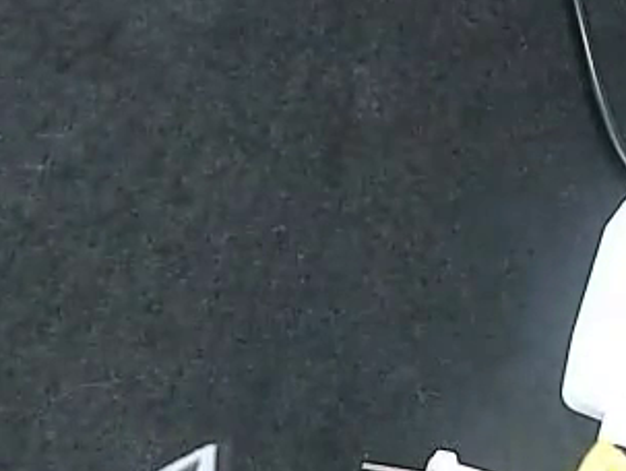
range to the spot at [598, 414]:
0.190 m.
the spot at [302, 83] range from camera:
0.230 m.
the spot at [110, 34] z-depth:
0.232 m.
